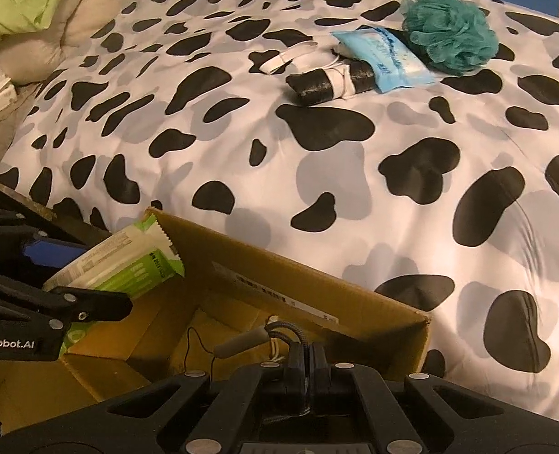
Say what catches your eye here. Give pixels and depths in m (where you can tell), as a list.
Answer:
- teal bath pouf (449, 30): 0.324 m
- black roll (324, 80): 0.345 m
- green pillow (13, 0)
- light blue packet (382, 57): 0.366 m
- grey tag (236, 345)

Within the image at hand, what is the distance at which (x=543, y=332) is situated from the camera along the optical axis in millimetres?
203

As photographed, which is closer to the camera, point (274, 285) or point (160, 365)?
point (274, 285)

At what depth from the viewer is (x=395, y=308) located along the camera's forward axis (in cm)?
20.7

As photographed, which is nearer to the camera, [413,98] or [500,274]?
[500,274]

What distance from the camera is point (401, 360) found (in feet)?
0.723

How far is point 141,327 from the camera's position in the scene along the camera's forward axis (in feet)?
1.068

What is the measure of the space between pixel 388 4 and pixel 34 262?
0.640m

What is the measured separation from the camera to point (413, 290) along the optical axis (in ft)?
0.829

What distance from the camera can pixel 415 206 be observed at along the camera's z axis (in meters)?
0.266

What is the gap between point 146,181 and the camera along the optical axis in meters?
0.384

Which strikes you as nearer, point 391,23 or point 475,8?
point 475,8

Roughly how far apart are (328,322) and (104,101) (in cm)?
48.1

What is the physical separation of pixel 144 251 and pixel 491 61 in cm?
49.0

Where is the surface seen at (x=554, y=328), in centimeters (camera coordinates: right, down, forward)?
(21.8, 7.4, 19.9)

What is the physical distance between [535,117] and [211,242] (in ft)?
1.167

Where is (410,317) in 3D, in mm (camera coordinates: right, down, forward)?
(84, 57, 204)

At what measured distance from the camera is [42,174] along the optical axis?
19.78 inches
